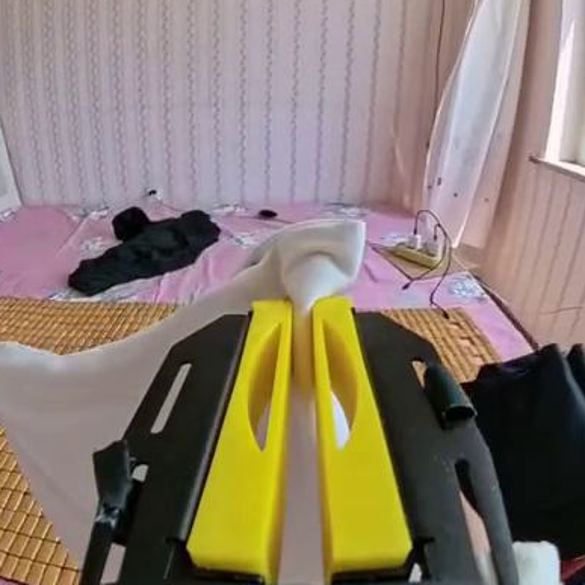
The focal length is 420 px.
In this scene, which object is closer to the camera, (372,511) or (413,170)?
(372,511)

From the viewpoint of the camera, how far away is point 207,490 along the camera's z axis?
0.220ft

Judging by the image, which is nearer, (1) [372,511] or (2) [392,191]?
(1) [372,511]

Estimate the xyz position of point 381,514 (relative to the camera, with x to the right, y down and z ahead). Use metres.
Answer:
(0.015, 0.036, 0.063)

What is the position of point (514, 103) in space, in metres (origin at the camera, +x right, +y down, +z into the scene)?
(1.064, -0.902, 1.760)

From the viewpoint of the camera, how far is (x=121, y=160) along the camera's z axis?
2.021 metres

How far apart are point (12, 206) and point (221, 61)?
1.329m

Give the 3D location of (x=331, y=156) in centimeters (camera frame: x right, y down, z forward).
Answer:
(19.8, -68.0, 206.5)

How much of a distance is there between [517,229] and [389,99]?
0.884 meters

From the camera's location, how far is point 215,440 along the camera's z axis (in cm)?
7.6

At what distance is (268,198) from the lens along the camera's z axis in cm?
215.6

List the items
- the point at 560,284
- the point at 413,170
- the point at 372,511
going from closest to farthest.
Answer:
the point at 372,511
the point at 560,284
the point at 413,170

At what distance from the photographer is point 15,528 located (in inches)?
20.37

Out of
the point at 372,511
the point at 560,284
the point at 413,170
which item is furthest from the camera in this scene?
the point at 413,170

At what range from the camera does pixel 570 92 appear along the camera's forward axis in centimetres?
150.8

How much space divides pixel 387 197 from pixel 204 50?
1.176 meters

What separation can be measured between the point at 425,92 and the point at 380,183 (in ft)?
1.699

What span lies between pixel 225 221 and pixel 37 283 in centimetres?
85.1

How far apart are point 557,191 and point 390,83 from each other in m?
0.927

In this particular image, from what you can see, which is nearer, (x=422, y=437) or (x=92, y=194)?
(x=422, y=437)

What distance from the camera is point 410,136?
79.29 inches

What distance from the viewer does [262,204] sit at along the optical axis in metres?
2.101

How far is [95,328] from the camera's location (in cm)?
105.2
